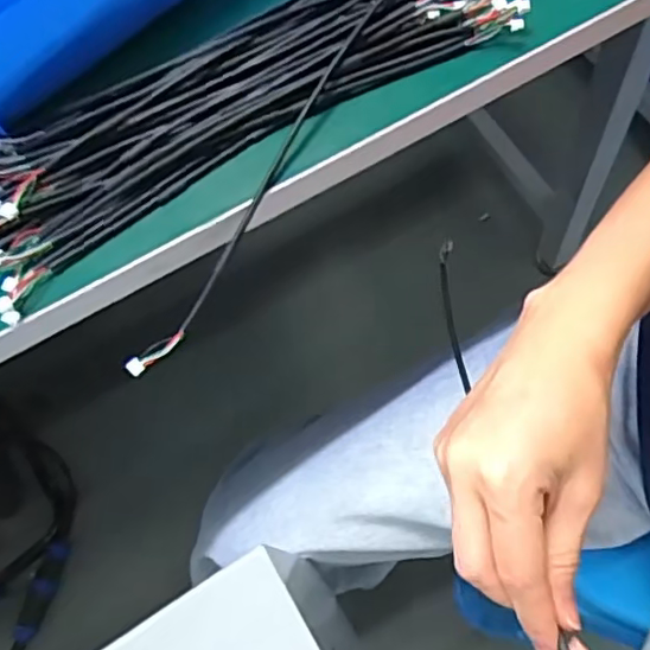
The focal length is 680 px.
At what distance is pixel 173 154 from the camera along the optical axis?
32.2 cm

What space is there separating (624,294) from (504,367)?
6.1cm

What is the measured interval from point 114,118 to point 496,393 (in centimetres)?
22.0

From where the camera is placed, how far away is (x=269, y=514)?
0.508 m

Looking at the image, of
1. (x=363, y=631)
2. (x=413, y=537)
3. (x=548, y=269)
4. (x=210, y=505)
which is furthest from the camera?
(x=548, y=269)

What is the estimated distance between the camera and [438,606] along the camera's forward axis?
0.953m

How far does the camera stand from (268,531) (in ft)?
1.661

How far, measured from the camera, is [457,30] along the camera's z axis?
325 mm

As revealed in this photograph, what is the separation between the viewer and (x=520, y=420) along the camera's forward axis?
0.836 ft

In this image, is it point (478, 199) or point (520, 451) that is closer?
point (520, 451)

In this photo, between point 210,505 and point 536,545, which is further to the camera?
point 210,505

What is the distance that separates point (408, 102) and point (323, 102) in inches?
1.61

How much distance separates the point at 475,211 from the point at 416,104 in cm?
88.0

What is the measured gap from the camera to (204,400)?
1154mm

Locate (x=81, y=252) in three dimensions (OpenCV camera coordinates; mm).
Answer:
(-111, -33, 313)

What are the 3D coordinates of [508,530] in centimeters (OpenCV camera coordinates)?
(6.6, 7.4, 24.5)

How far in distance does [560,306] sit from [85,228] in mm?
214

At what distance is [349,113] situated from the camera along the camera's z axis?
32.3 cm

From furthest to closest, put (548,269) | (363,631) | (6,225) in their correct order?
(548,269) > (363,631) > (6,225)

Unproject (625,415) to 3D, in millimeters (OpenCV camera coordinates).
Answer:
(193, 58, 431)

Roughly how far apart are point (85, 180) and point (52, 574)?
2.799ft

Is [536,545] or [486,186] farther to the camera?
[486,186]

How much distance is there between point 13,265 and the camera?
308 mm
